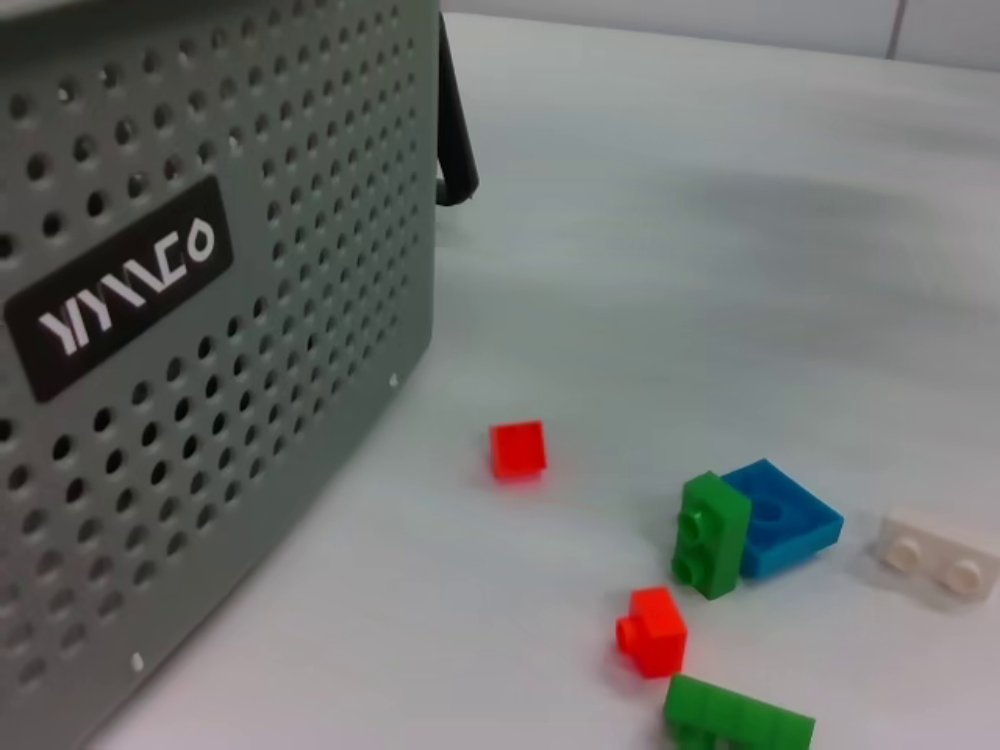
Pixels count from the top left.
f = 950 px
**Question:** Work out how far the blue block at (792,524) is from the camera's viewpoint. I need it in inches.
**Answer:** The depth is 10.6 inches.

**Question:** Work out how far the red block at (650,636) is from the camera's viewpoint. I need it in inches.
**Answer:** The depth is 9.0 inches.

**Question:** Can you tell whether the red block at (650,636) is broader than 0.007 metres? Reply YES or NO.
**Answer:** YES

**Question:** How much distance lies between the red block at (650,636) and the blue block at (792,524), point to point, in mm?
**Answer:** About 65 millimetres apart.

